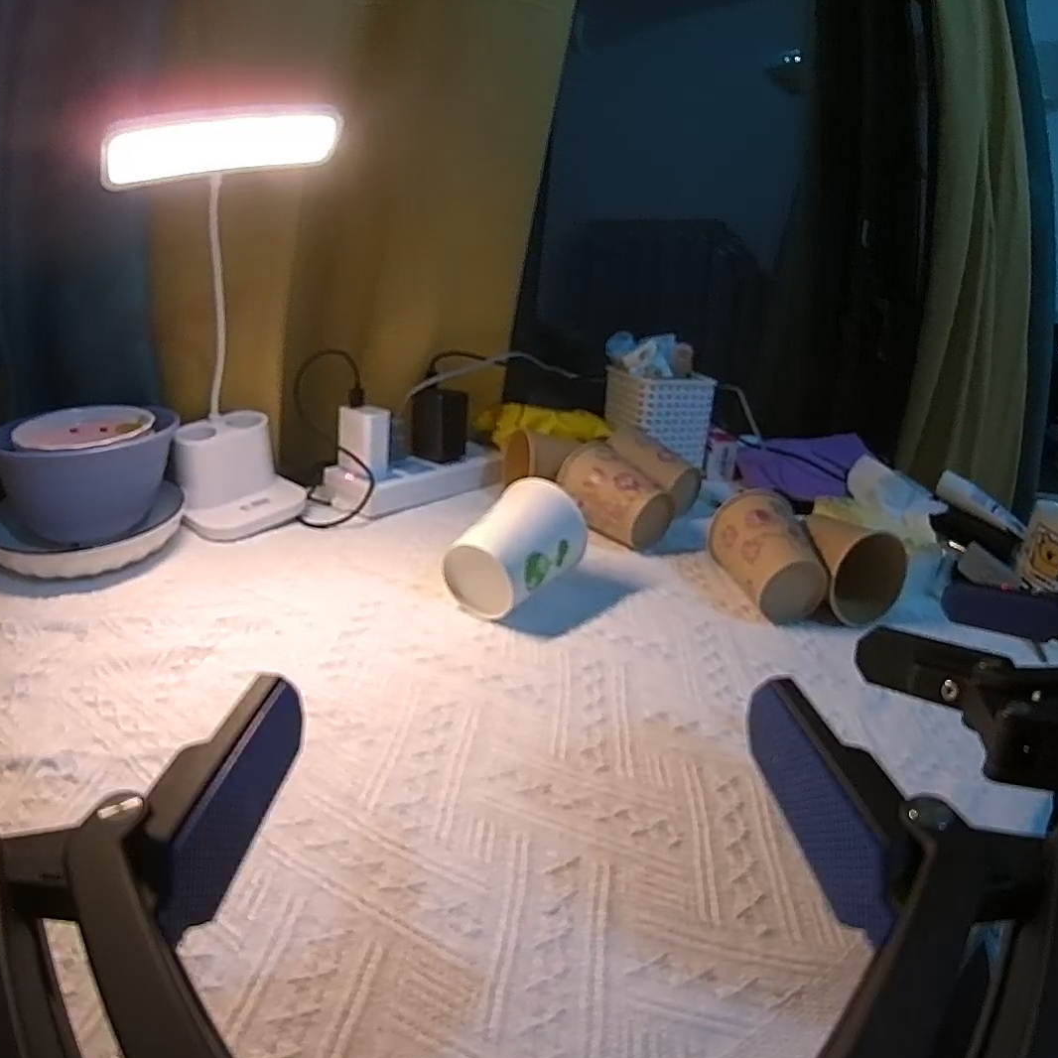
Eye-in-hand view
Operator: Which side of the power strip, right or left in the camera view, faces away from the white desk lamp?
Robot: right
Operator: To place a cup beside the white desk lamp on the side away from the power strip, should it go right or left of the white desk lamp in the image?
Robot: left
